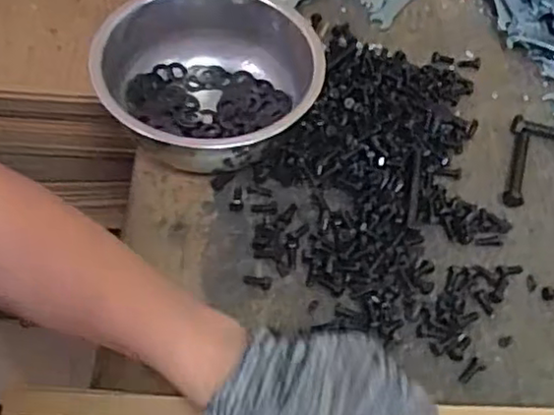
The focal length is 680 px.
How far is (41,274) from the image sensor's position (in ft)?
1.224

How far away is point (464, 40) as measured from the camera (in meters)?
0.641

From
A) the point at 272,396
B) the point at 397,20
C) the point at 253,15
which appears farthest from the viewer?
the point at 397,20

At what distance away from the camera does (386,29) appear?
2.090ft

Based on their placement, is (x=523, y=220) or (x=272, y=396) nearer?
(x=272, y=396)

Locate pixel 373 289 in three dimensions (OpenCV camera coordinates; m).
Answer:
(0.069, 0.059, 0.486)

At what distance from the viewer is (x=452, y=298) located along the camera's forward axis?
485 millimetres

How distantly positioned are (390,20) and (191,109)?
221mm

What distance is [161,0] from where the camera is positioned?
1.802ft

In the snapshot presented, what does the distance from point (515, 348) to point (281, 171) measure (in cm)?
21.6

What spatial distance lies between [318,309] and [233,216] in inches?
3.82

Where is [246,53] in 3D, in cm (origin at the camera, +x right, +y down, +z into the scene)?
(-2.6, -13.2, 57.6)

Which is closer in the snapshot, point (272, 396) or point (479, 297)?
point (272, 396)

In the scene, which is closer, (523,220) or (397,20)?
(523,220)

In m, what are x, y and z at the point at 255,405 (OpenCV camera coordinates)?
(-0.011, 0.099, 0.344)

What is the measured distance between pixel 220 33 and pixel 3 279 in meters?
0.284

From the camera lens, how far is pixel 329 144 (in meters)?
0.538

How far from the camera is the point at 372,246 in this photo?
495mm

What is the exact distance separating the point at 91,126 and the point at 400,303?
1.414 ft

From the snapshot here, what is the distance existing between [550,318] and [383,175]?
16.3cm

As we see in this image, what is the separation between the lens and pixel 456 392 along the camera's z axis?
45.3 centimetres

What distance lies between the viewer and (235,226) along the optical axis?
1.682 feet

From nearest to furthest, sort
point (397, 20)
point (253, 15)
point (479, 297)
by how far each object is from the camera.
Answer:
point (479, 297)
point (253, 15)
point (397, 20)
